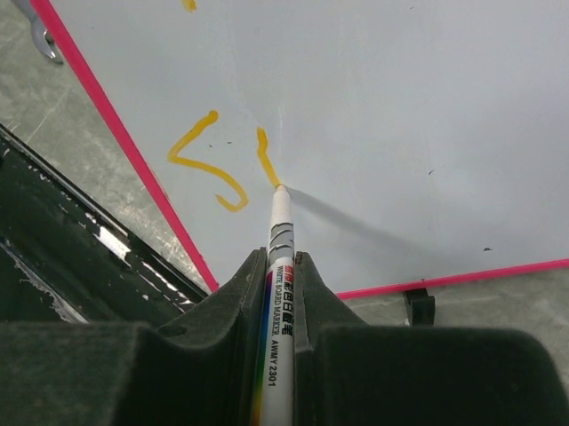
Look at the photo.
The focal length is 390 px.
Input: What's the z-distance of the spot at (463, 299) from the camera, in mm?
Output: about 245 millimeters
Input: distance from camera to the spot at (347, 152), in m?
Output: about 0.171 meters
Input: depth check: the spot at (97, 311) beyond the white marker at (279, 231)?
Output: yep
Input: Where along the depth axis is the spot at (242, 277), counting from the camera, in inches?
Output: about 4.3 inches
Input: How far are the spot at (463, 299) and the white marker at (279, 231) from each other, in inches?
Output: about 6.3 inches
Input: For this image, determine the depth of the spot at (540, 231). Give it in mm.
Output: about 201 millimeters
